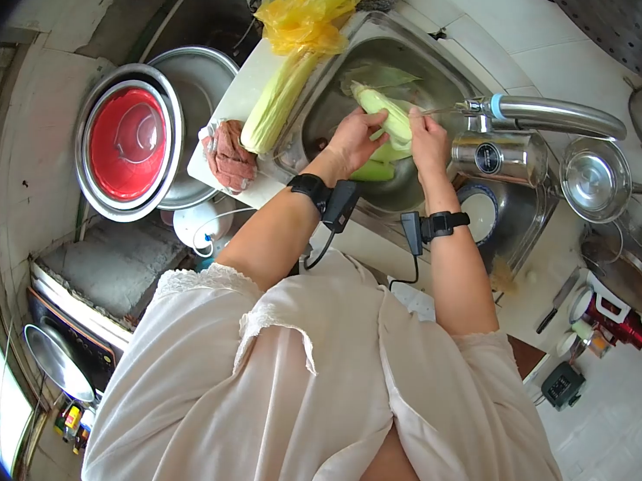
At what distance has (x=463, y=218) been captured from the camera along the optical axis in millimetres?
361

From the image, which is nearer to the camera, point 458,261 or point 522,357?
point 458,261

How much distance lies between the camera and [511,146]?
0.704 ft

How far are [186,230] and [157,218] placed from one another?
1.211 feet

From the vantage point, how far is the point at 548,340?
78.5 centimetres

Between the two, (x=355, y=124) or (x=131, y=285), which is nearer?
(x=355, y=124)

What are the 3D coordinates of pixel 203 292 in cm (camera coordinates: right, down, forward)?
(-11.4, 4.9, 23.5)

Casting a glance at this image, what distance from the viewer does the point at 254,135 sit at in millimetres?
369

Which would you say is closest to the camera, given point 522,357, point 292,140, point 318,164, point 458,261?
point 458,261

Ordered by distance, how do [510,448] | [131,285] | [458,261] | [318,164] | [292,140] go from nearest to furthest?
[510,448], [458,261], [318,164], [292,140], [131,285]

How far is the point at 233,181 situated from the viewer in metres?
0.399

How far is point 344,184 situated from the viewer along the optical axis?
0.356 metres

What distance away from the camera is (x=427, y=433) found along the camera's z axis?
0.136 meters

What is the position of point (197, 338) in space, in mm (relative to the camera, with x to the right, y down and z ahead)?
(-93, 72, 173)

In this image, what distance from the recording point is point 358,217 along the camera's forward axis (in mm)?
511

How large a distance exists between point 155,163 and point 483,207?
96.8 cm

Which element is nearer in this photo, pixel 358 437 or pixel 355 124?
pixel 358 437

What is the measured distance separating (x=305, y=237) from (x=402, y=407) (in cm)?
24.8

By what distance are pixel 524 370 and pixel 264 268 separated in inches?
52.00

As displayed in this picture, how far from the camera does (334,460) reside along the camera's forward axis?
113 mm

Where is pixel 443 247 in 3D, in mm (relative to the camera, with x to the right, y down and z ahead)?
(177, 10, 357)

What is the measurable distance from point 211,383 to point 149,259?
982 mm

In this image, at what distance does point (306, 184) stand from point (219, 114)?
0.223 m
